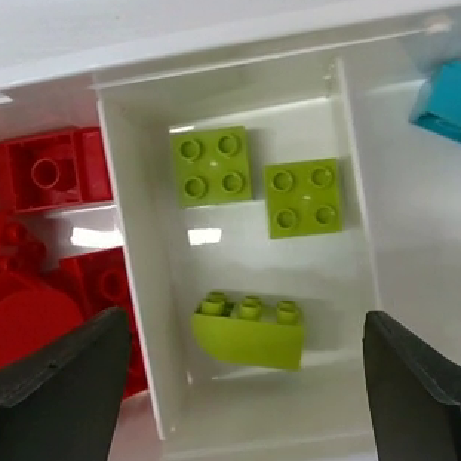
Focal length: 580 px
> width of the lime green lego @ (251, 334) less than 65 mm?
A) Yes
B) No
A) Yes
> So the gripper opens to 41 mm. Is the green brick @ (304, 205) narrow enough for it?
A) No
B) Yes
B) Yes
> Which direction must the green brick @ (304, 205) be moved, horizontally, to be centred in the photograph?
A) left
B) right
A) left
